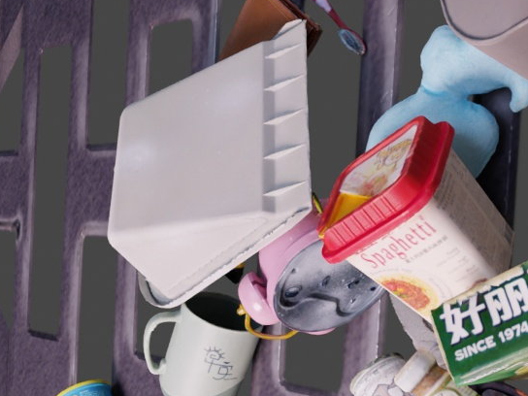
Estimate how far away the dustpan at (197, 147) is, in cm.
86.1
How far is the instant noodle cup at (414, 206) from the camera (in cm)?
68.7
